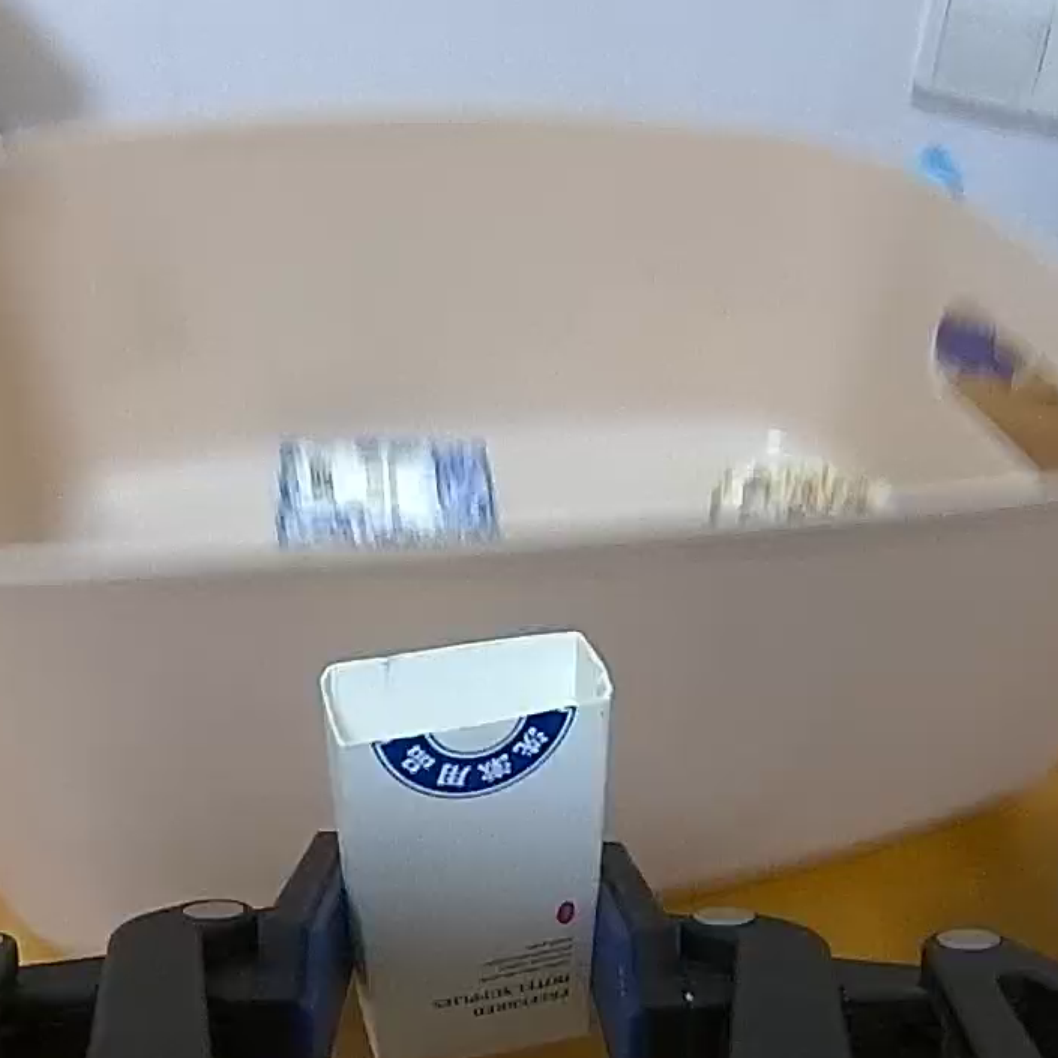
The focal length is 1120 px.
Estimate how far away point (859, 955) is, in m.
0.241
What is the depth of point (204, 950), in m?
0.102
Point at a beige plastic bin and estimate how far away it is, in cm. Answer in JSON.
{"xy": [617, 303], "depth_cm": 35.6}
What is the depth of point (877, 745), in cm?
20.8
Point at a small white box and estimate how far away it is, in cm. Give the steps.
Location: (467, 757)
Edges: (342, 869), (602, 832)
Span in the image = √((602 - 342)² + (869 - 832)²) = 263 px
Real span ≈ 2.9 cm
Depth = focal length × real span / span in the image = 1120 × 2.9 / 263 = 12.3 cm
